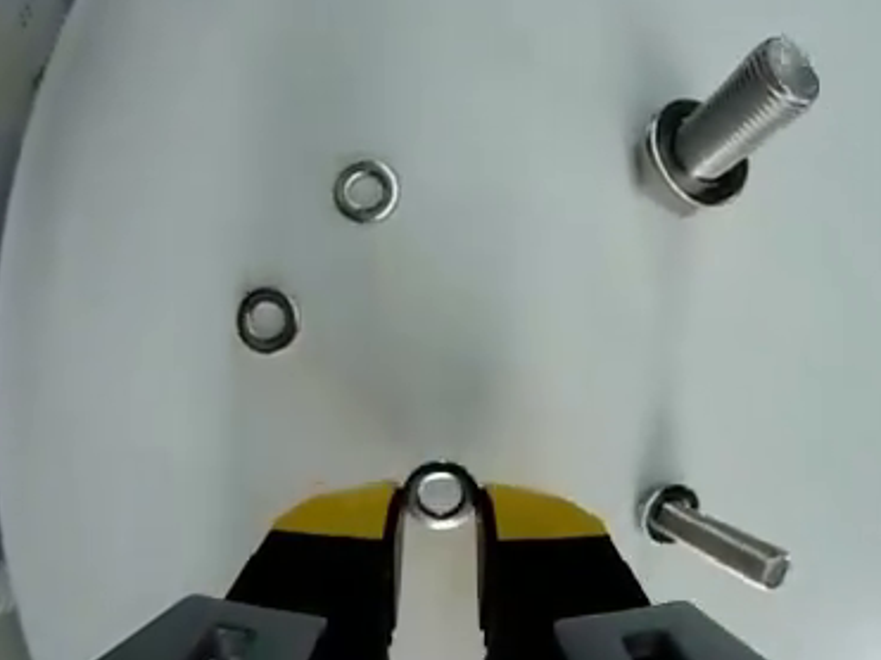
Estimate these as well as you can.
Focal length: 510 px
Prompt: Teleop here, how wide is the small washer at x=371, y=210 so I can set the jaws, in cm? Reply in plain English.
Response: Around 1.9 cm across.

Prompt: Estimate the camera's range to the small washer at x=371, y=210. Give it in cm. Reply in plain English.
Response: Approximately 14.6 cm.

